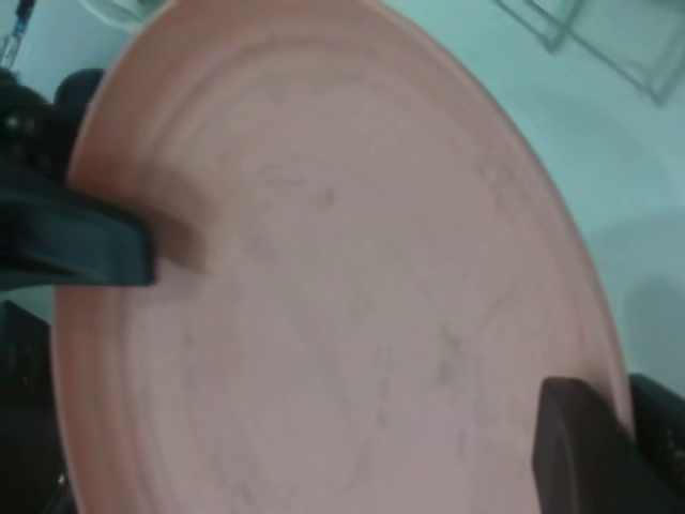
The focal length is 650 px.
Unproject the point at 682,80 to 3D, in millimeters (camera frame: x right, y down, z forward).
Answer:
(144, -76, 274)

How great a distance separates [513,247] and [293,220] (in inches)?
2.51

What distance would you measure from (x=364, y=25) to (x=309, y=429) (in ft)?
0.352

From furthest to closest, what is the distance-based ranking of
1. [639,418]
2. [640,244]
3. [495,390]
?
[640,244]
[495,390]
[639,418]

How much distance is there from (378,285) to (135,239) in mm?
78

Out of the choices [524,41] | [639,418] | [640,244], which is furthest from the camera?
[524,41]

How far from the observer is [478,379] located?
0.151m

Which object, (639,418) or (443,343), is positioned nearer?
(639,418)

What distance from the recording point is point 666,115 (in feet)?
0.908

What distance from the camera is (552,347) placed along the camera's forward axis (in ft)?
0.452

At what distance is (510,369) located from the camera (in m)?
0.146

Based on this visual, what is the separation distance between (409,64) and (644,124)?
175 millimetres

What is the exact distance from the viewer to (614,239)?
0.283 meters

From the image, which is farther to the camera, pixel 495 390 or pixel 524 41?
pixel 524 41

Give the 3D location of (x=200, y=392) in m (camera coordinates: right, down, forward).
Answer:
(-0.043, 0.041, 0.205)

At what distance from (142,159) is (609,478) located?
0.164 meters

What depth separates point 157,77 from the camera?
192 millimetres

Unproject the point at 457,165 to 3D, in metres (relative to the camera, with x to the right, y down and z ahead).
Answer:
(0.028, -0.023, 0.151)

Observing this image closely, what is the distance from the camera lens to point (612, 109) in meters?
0.301

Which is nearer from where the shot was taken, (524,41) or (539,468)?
(539,468)

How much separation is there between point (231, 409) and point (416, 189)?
90 mm

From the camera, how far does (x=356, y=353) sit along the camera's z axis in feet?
0.562

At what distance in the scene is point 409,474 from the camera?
163mm
